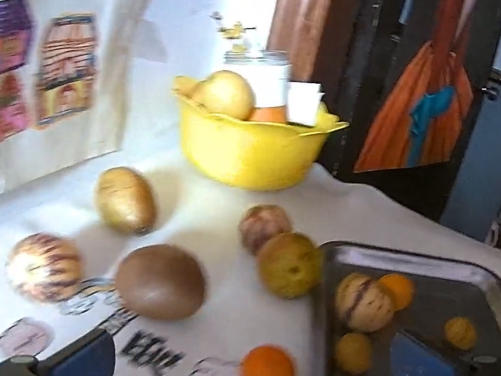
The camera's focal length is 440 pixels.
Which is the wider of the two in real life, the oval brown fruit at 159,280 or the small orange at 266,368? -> The oval brown fruit
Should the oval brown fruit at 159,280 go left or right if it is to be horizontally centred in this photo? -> Right
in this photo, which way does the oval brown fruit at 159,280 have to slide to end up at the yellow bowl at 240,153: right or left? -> Right
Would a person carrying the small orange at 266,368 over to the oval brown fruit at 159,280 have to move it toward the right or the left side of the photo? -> Left
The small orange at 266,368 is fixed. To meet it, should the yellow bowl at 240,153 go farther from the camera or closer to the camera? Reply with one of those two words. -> Closer
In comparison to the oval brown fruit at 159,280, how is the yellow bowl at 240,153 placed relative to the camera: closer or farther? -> Farther
